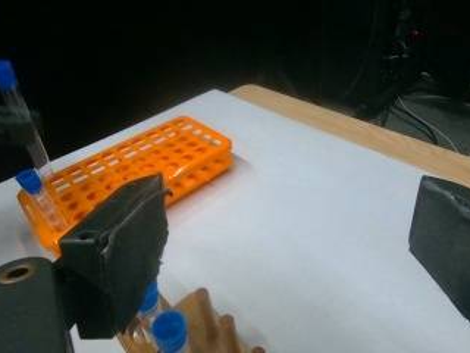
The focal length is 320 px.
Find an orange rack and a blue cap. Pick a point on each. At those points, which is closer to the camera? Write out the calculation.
Orange rack: pixel (179, 150), depth ≈ 42.4 cm
Blue cap: pixel (169, 327), depth ≈ 15.3 cm
Comparison: 15.3 < 42.4
Closer: blue cap
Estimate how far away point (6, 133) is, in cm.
27.9
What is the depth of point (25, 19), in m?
0.82
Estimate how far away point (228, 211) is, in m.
0.39
